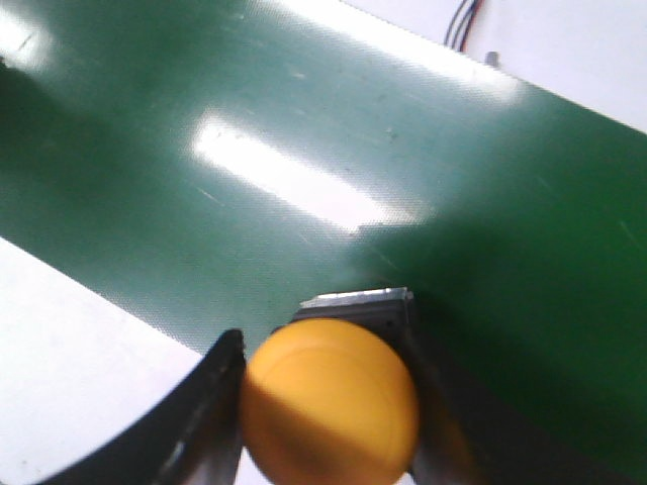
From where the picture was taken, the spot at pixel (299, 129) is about 19.5 cm away.
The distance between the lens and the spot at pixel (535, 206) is 17.9 cm.
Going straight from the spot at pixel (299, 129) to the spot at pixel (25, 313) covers 21.2 cm.
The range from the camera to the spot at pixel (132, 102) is 20.9 cm.
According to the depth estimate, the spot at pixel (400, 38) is 18.8 cm from the camera.
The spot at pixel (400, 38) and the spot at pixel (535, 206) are 7.9 cm apart.
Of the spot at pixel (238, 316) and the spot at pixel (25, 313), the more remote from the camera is the spot at pixel (25, 313).
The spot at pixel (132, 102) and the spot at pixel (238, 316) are 9.9 cm apart.
